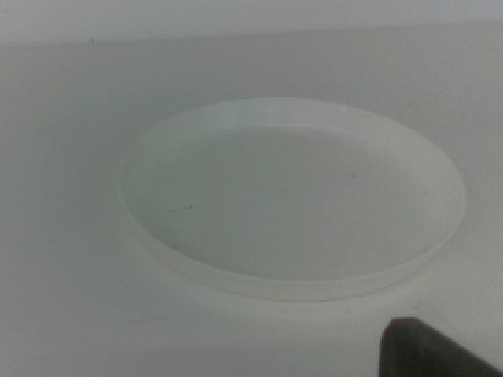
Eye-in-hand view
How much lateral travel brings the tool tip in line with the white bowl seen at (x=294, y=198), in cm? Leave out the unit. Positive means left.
-8.1

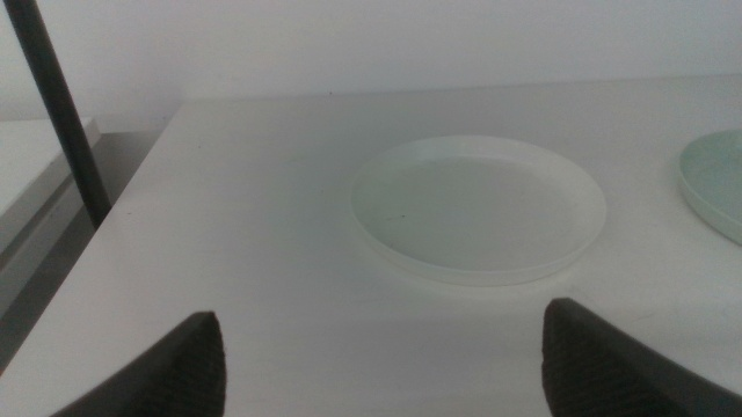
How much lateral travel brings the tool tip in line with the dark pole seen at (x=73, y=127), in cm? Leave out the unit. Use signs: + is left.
+23.8

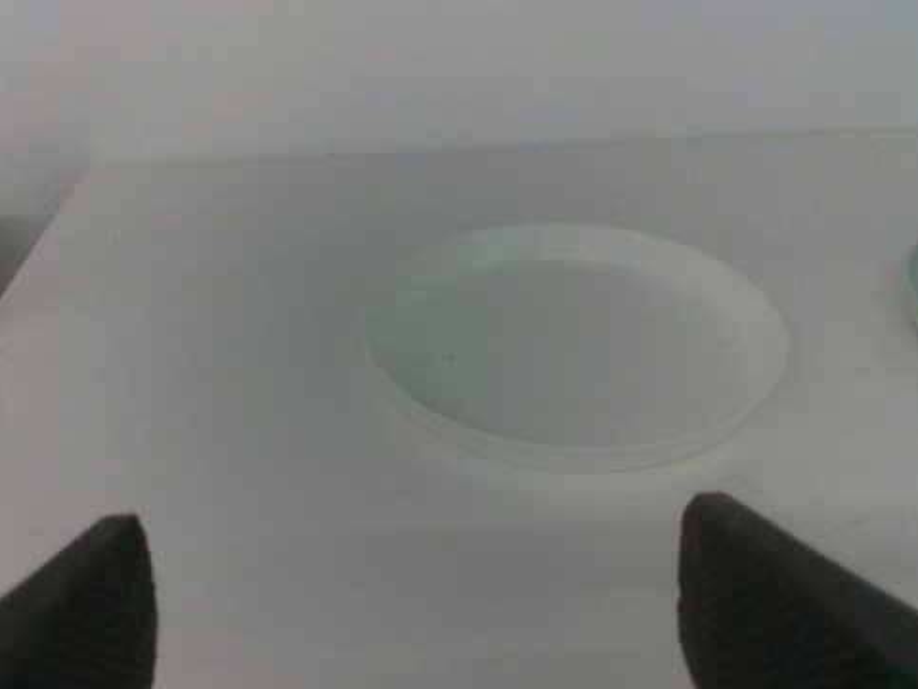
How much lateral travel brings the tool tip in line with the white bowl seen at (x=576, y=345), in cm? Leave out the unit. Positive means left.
-8.1

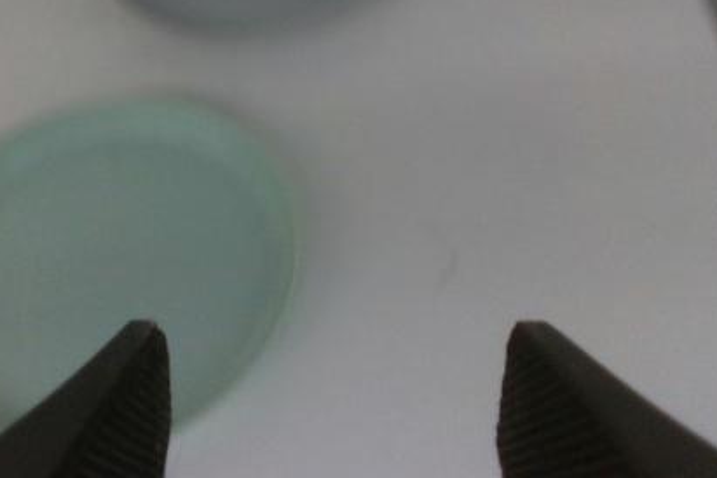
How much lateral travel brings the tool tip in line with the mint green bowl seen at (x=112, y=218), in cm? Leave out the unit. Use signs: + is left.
+9.4

